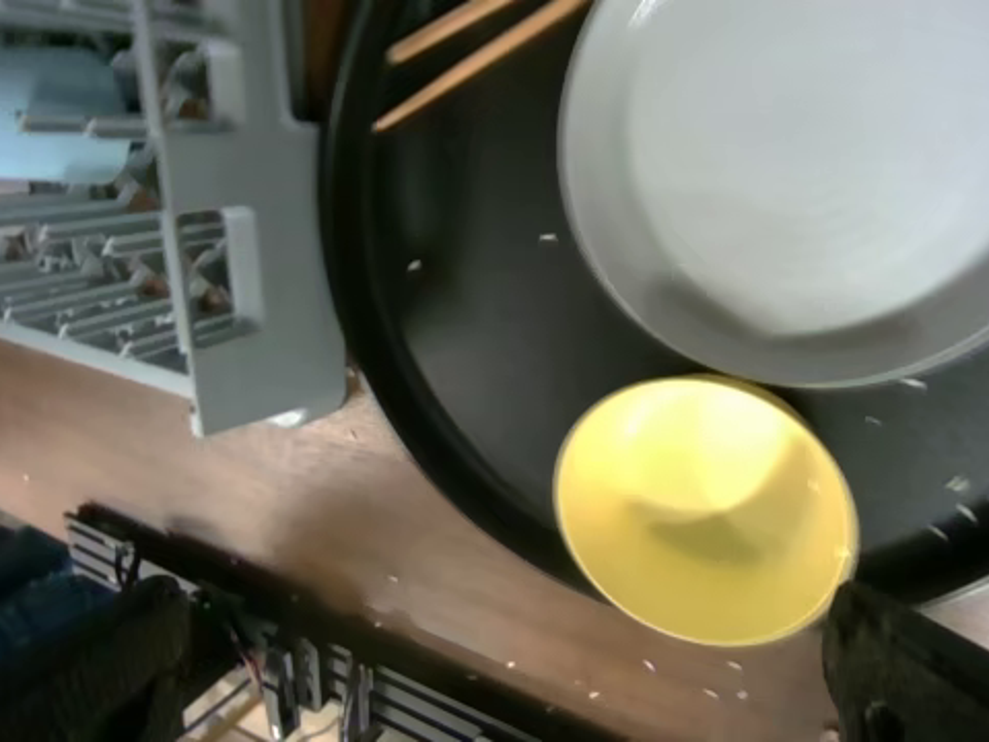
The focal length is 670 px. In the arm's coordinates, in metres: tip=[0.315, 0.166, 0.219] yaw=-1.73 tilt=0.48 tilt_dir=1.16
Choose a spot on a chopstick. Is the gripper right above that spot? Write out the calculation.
Chopstick: at (524, 29)
Going straight down, the gripper lands at: (741, 308)
Gap right in the picture ≈ -0.102 m
Gap up in the picture ≈ 0.114 m
Picture right, in the arm's axes = (cos(yaw), sin(yaw)) = (cos(-1.73), sin(-1.73)) = (-0.159, -0.987)
Picture up, in the arm's axes = (-sin(yaw), cos(yaw)) = (0.987, -0.159)
Move = gap right * picture right + gap up * picture up = -0.102 * (-0.159, -0.987) + 0.114 * (0.987, -0.159) = (0.129, 0.083) m
Target = tip + move = (0.315, 0.166) + (0.129, 0.083) = (0.444, 0.249) m
Length of the move = sqrt(0.129^2 + 0.083^2) = 0.153 m
Lined up (within 0.02 m)? 0.153 >= 0.02, so no
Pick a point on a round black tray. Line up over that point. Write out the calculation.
Round black tray: at (493, 339)
Going straight down, the gripper lands at: (741, 308)
Gap right in the picture ≈ -0.122 m
Gap up in the picture ≈ -0.031 m
Picture right, in the arm's axes = (cos(yaw), sin(yaw)) = (cos(-1.73), sin(-1.73)) = (-0.159, -0.987)
Picture up, in the arm's axes = (-sin(yaw), cos(yaw)) = (0.987, -0.159)
Move = gap right * picture right + gap up * picture up = -0.122 * (-0.159, -0.987) + (-0.031) * (0.987, -0.159) = (-0.011, 0.125) m
Target = tip + move = (0.315, 0.166) + (-0.011, 0.125) = (0.304, 0.291) m
Length of the move = sqrt((-0.011)^2 + 0.125^2) = 0.125 m
Lined up to begin with (within 0.02 m)? 0.125 >= 0.02, so no
